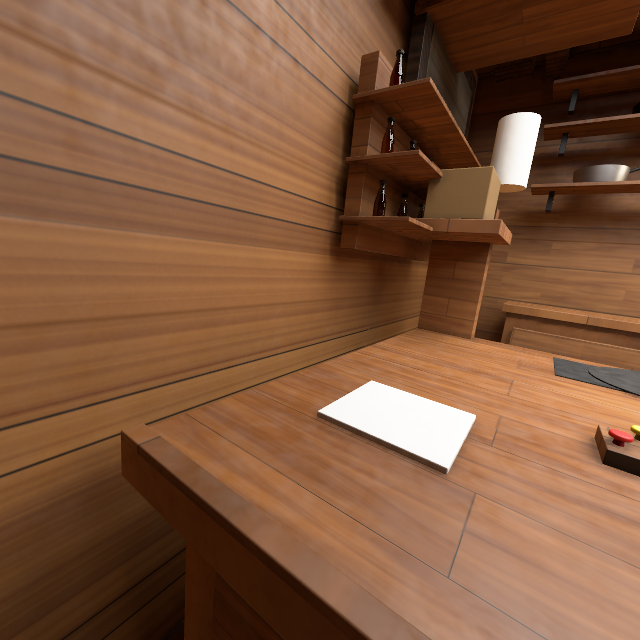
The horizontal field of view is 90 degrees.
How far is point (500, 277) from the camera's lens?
2.433 meters

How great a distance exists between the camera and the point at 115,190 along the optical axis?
61.9cm

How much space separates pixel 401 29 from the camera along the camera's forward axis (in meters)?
1.363

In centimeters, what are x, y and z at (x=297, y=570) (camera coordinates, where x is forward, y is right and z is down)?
(30.5, -2.2, 24.1)

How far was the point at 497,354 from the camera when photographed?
127.4 cm

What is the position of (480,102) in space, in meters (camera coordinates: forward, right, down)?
(2.395, 1.213, -1.643)

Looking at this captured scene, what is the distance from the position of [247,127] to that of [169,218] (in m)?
0.337

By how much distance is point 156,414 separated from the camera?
783 millimetres

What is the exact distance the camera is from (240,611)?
1.538 feet

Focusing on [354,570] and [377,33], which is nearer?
[354,570]

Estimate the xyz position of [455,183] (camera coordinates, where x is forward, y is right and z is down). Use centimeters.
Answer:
(117.6, 50.3, -50.7)

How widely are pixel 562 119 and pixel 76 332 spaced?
293.4 cm

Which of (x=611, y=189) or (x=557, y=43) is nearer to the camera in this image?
(x=557, y=43)

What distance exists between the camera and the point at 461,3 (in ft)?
4.053

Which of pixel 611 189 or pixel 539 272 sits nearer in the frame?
pixel 611 189

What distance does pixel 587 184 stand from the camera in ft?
6.006

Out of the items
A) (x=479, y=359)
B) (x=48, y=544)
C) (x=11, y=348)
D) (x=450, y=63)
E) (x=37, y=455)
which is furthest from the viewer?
(x=450, y=63)

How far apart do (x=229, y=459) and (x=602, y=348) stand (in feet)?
7.031

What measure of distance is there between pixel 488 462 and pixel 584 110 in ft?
8.674

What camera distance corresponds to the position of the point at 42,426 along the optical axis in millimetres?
598

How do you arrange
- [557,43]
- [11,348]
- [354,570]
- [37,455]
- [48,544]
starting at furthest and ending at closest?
[557,43], [48,544], [37,455], [11,348], [354,570]

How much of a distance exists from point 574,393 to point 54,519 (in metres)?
1.317

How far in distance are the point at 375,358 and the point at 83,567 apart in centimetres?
89.9
